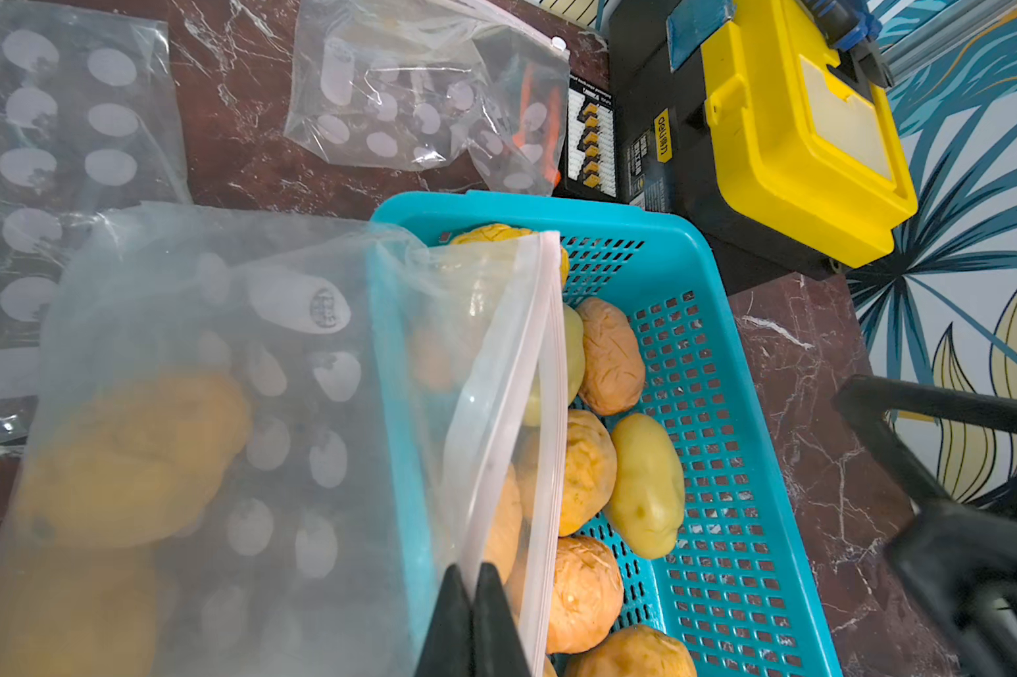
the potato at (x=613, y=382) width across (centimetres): 4.3
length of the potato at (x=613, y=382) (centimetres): 8.0
